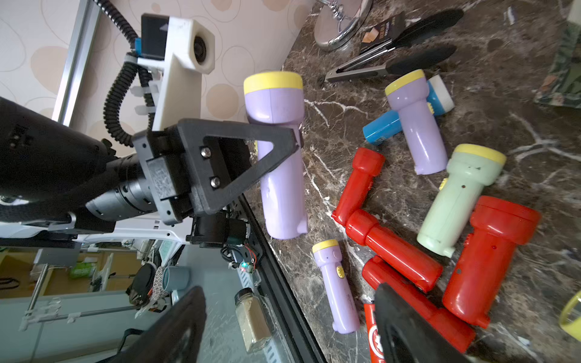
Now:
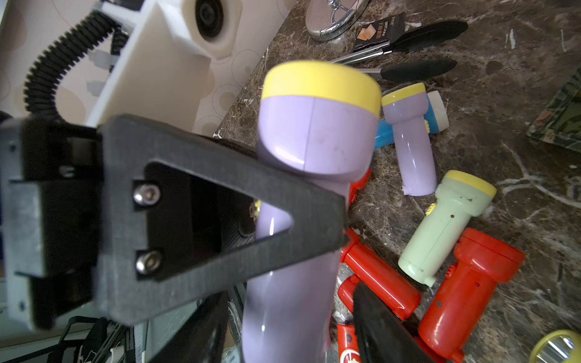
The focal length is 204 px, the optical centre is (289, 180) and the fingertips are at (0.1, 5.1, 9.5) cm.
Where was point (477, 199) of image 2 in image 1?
[485, 167]
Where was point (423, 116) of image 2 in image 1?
[425, 98]
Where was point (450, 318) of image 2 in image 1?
[470, 283]
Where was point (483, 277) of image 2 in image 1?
[500, 240]
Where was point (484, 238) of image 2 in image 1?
[496, 202]
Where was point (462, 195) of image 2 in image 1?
[470, 165]
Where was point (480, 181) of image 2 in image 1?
[488, 150]
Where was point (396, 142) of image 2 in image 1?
[403, 128]
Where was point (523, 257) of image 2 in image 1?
[540, 217]
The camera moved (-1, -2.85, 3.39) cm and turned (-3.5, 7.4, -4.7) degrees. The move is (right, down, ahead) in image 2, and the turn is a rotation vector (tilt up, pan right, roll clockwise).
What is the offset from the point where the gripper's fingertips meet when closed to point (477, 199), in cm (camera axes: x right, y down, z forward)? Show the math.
Same point in image 1: (485, 167)
Lens distortion: small
With the camera's turn undone = (485, 167) rotated by (3.5, -7.4, 4.7) degrees = (441, 170)
Disparity in x = 441 - 477 = -36 px
Pixels from centre = 441 - 289 = 152 px
Depth = (focal length * move right - pixels from centre * move ahead) / disparity = (204 * (-1) - 152 * 3.39) / (-36) = (-204 - 515.28) / (-36) = -719.28 / (-36) = 20.0 cm
Right of the camera = (x - centre x) * depth / focal length = (477 - 289) * 20.0 / 204 = 18.4 cm
Down from the camera = (y - centre y) * depth / focal length = (199 - 180) * 20.0 / 204 = 1.9 cm
From the fingertips = (right, down, depth) - fingertips = (18.4, 1.9, 20.0) - (0.1, 5.1, 9.5) = (18.3, -3.2, 10.5) cm
Is that point where the fingertips would close? no
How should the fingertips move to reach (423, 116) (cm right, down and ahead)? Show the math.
Same point in image 1: (425, 98)
Lens distortion: small
With the camera's turn undone = (425, 98) rotated by (3.5, -7.4, 4.7) degrees = (399, 100)
Disparity in x = 399 - 423 = -24 px
Pixels from centre = 399 - 289 = 110 px
Depth = (focal length * move right - pixels from centre * move ahead) / disparity = (204 * (-1) - 110 * 3.39) / (-24) = (-204 - 372.9) / (-24) = -576.9 / (-24) = 24.0 cm
Right of the camera: about 15.9 cm
Down from the camera: about -7.1 cm
From the fingertips = (right, down, depth) - fingertips = (15.9, -7.1, 24.0) - (0.1, 5.1, 9.5) = (15.8, -12.2, 14.5) cm
Is that point where the fingertips would close? no
